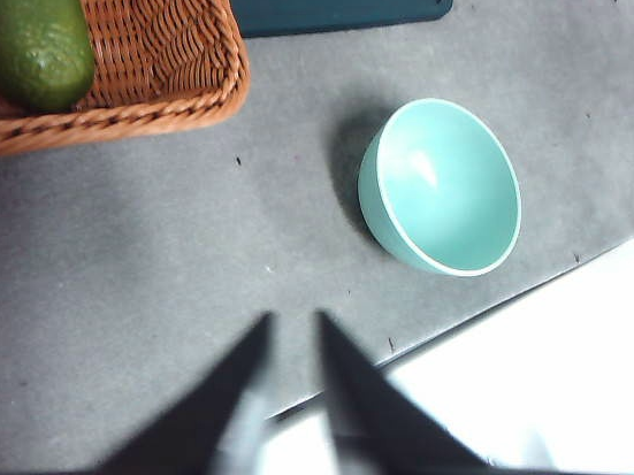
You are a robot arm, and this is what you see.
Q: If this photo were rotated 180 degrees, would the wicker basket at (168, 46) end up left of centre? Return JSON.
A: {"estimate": "no"}
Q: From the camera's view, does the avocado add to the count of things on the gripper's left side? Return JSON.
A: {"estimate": "yes"}
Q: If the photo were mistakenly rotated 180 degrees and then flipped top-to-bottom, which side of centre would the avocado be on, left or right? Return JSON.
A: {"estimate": "right"}
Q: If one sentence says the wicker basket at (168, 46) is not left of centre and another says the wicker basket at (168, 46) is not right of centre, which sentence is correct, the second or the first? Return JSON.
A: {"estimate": "the second"}
